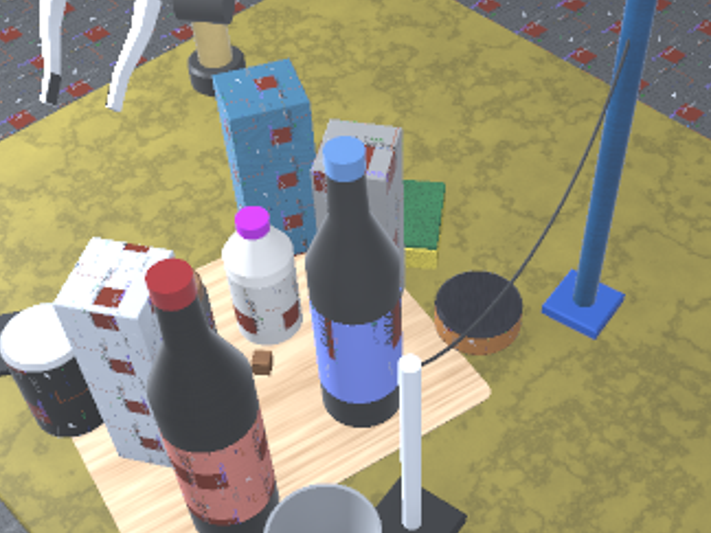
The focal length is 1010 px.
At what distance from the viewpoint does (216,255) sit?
107.2 centimetres

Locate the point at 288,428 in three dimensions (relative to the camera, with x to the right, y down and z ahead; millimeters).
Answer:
(-61, 148, 919)

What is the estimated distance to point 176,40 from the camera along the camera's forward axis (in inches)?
106.76

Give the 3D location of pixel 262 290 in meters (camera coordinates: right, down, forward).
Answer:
(-0.085, 0.022, 0.925)

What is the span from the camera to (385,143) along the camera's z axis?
860 millimetres

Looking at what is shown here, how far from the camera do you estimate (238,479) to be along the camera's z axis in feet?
2.522

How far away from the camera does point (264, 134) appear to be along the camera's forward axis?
935 mm

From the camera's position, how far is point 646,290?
3.315 feet

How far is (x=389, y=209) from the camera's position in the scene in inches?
34.18

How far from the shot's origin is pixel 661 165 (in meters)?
1.133

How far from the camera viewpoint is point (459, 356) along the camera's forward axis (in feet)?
3.163
